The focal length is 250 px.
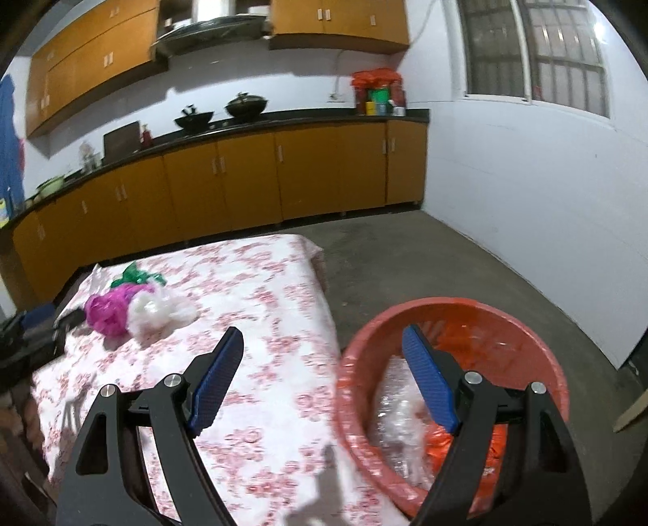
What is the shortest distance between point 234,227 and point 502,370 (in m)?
1.658

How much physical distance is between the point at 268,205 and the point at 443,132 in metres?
1.349

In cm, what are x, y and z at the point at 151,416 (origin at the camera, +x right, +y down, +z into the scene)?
(-5.1, 4.5, 5.0)

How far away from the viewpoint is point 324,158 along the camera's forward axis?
5.092ft

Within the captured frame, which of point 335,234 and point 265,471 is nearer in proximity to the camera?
point 265,471

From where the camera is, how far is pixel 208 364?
0.080m

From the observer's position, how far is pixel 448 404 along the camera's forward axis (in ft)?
0.208

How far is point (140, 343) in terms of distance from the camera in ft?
0.835

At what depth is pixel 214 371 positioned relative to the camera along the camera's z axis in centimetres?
7.8

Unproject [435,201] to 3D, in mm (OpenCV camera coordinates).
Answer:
(870, -481, 1765)

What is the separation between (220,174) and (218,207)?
0.744 ft

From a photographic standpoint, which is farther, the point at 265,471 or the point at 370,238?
the point at 370,238

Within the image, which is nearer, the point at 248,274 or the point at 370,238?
the point at 248,274

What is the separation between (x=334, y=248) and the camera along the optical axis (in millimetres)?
1477

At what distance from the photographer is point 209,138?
1288 millimetres

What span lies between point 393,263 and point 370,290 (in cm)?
26.7

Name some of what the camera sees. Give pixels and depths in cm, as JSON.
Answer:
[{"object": "red basket", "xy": [499, 344], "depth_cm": 27.4}]

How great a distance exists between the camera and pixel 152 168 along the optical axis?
125.0 cm
